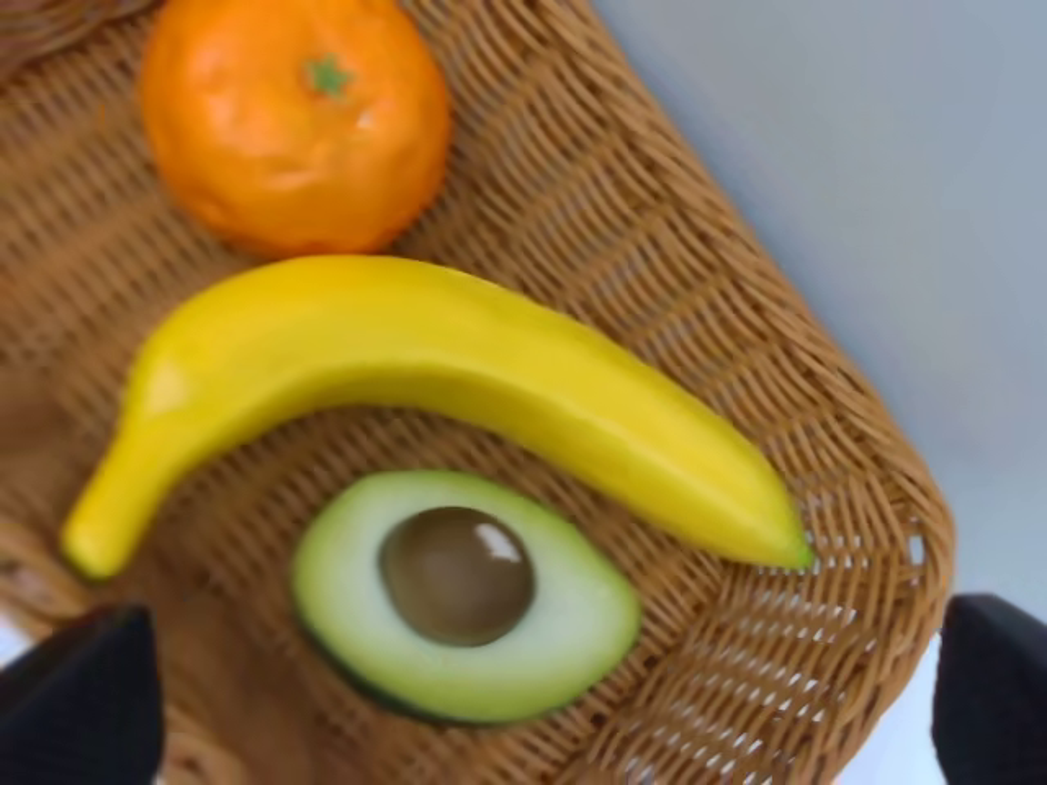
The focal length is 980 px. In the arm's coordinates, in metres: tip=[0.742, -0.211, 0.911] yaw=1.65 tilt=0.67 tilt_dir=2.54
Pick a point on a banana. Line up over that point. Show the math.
Banana: pixel (440, 385)
Going straight down, the gripper lands at: (259, 577)
Offset right in the picture ≈ 0.032 m
Offset up in the picture ≈ 0.050 m
Picture right, in the arm's axes = (cos(yaw), sin(yaw)) = (cos(1.65), sin(1.65)) = (-0.079, 0.997)
Picture up, in the arm's axes = (-sin(yaw), cos(yaw)) = (-0.997, -0.079)
Move = offset right × picture right + offset up × picture up = 0.032 × (-0.079, 0.997) + 0.050 × (-0.997, -0.079) = (-0.052, 0.028) m
Goal = tip + move = (0.742, -0.211) + (-0.052, 0.028) = (0.690, -0.183) m
Length of the move = √((-0.052)² + 0.028²) = 0.059 m
Already lined up (within 0.02 m)? 0.059 ≥ 0.02, so no
